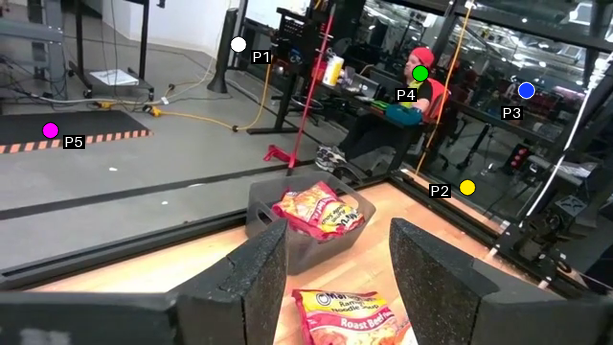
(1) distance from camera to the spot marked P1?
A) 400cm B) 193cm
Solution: A) 400cm
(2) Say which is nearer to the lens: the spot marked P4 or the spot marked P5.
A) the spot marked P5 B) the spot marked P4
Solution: A) the spot marked P5
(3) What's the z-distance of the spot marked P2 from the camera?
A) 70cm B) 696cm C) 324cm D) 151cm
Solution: C) 324cm
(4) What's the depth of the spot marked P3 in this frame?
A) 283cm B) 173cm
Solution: A) 283cm
